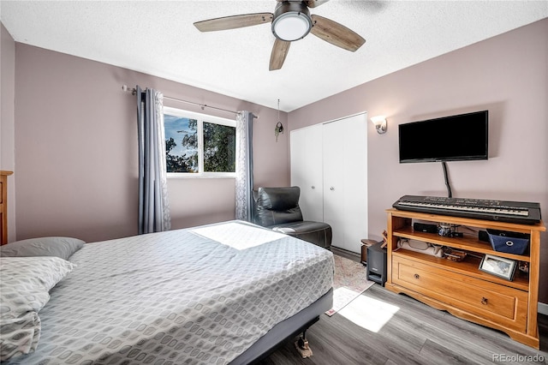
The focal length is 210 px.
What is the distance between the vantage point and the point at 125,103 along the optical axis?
2547mm

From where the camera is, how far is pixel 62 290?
1049 mm

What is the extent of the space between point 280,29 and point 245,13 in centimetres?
57

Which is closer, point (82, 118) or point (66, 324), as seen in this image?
point (66, 324)

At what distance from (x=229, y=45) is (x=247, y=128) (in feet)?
4.75

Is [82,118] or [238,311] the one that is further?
[82,118]

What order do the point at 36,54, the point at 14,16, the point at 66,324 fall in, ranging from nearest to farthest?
the point at 66,324 < the point at 14,16 < the point at 36,54

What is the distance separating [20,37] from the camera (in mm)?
1943

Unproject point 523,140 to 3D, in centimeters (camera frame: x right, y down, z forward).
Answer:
(225, -38, 189)

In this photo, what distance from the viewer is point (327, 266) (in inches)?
61.4

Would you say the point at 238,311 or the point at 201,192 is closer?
the point at 238,311

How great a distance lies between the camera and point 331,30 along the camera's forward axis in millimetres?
1514

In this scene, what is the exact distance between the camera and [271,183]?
13.1 ft

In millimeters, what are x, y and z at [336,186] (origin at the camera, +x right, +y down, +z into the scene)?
(1025, 64, 3471)

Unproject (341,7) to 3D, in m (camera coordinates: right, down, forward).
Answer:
(0.53, -1.37, 1.65)

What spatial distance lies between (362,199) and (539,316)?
73.6 inches

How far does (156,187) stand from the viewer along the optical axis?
261cm

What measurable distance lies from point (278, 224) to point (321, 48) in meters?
2.30

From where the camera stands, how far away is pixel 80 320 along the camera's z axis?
0.84 metres

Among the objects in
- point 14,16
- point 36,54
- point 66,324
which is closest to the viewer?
point 66,324

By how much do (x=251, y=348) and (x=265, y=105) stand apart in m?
3.63

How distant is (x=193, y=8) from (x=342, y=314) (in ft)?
9.36

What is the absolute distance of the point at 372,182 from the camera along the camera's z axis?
9.82 ft
